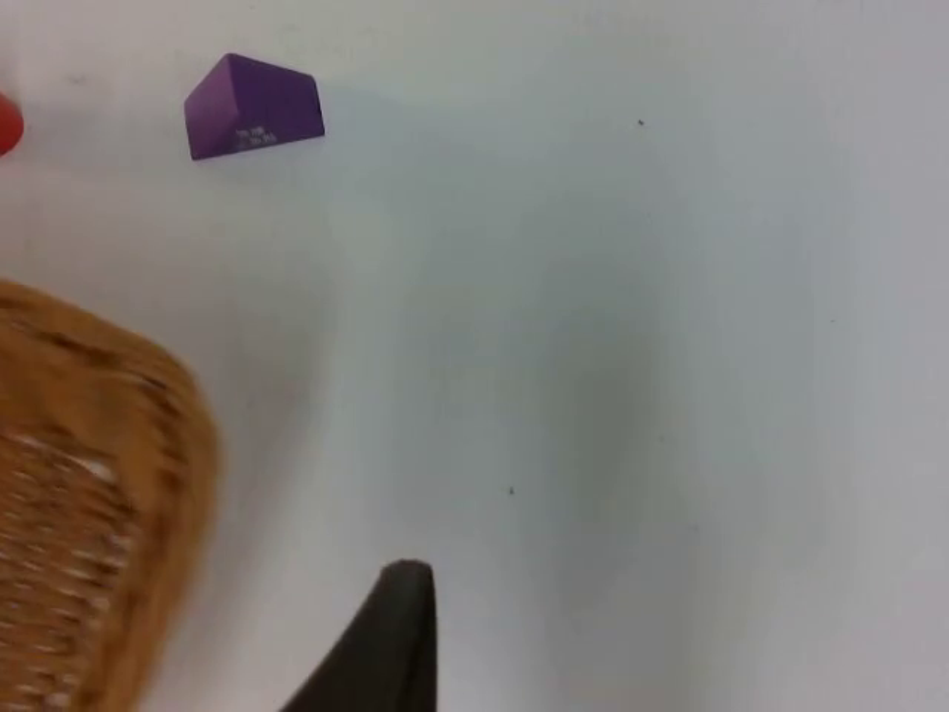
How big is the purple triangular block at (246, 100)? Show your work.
Physical size ≈ 5.9 cm
Endpoints: (184, 113), (316, 87)
Apparent size = √((316 − 184)² + (113 − 87)²) = 135 px
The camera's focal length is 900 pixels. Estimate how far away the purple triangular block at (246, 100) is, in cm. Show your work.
Depth = focal length × physical size ÷ apparent size = 900 × 5.9 ÷ 135 = 39.3 cm
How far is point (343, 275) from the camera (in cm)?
38.1
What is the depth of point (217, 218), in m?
0.389
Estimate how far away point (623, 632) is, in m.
0.345
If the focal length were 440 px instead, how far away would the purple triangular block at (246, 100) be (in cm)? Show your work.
Depth = focal length × physical size ÷ apparent size = 440 × 5.9 ÷ 135 = 19.2 cm
